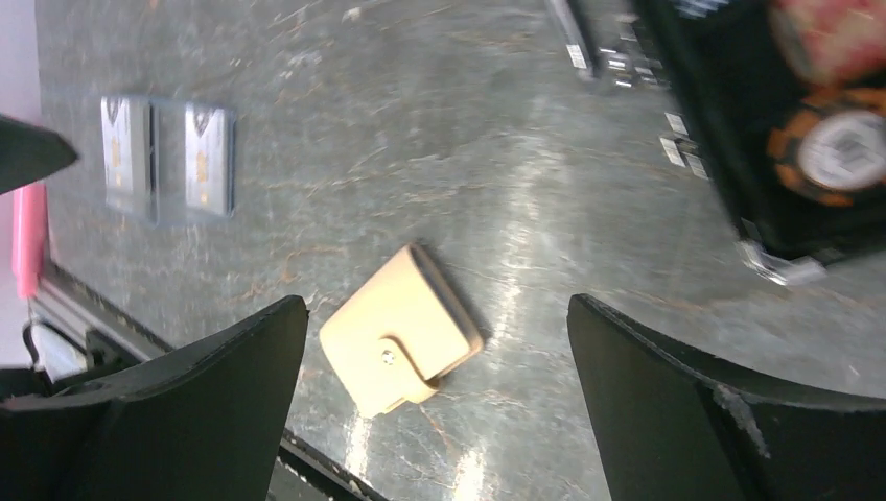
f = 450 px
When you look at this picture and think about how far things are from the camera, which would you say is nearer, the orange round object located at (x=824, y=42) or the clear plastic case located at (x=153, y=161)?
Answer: the orange round object
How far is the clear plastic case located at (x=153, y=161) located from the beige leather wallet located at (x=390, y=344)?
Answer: 33.5 centimeters
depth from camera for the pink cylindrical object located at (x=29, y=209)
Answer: 61.9 centimeters
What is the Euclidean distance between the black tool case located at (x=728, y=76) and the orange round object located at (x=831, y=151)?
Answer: 4.4 centimeters
